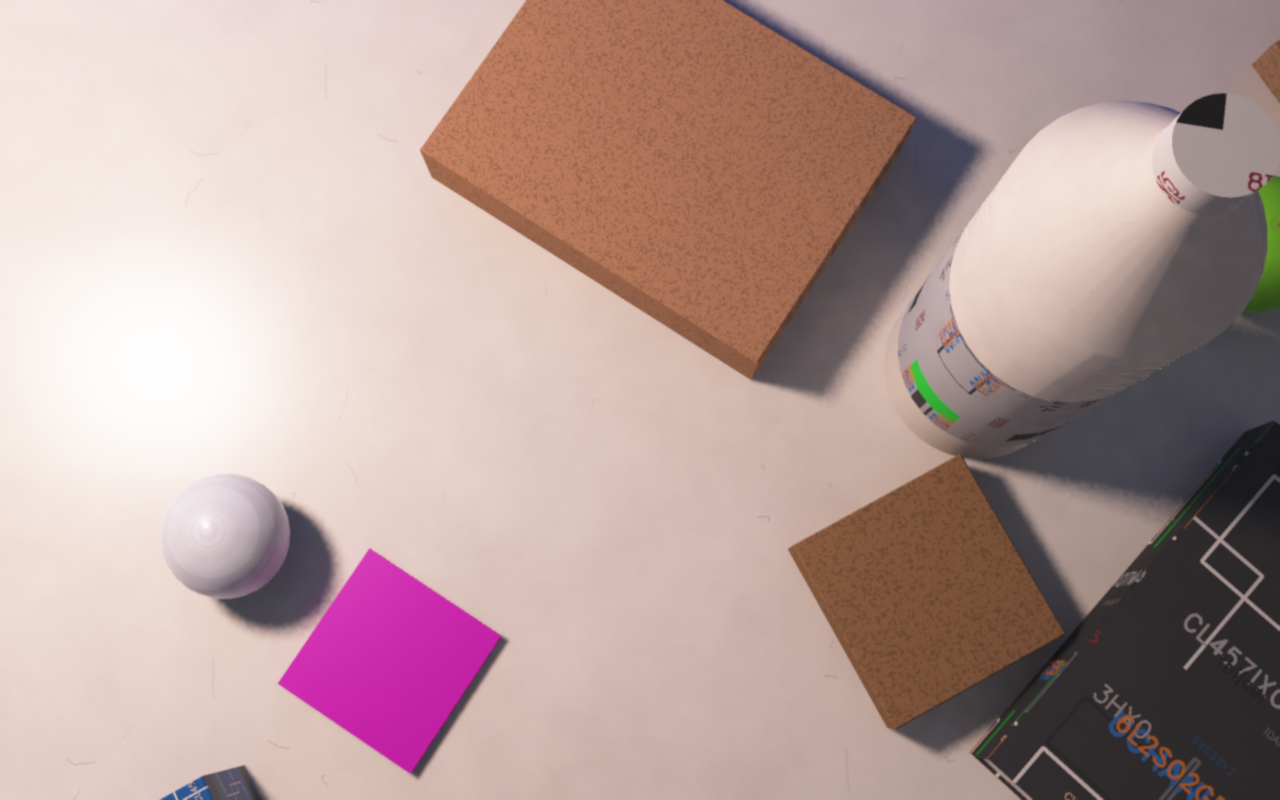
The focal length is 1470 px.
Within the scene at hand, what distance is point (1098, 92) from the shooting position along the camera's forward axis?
73.3cm

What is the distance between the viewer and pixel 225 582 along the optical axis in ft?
2.121

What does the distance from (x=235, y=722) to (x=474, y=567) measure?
131 millimetres

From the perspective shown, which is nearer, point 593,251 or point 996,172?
point 593,251

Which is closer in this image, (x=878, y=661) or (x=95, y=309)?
(x=878, y=661)

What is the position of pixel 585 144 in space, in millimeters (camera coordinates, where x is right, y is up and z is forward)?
(-25, 119, 686)

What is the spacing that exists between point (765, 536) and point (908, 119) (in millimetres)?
207

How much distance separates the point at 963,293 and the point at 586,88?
0.237m

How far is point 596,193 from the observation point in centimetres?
68.2

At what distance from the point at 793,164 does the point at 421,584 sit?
262 millimetres

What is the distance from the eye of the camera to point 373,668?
2.228 ft

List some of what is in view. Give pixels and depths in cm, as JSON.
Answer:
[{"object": "bottle", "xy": [1086, 271], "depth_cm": 45.3}]

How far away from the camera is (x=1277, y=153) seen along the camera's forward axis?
1.319 ft

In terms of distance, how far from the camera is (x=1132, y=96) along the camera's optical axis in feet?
2.404

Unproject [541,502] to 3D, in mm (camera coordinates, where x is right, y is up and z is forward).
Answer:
(-47, -49, 698)

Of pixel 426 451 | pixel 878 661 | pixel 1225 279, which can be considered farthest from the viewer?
pixel 426 451

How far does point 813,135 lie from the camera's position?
68.6 centimetres

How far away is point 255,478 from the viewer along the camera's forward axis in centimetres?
70.0
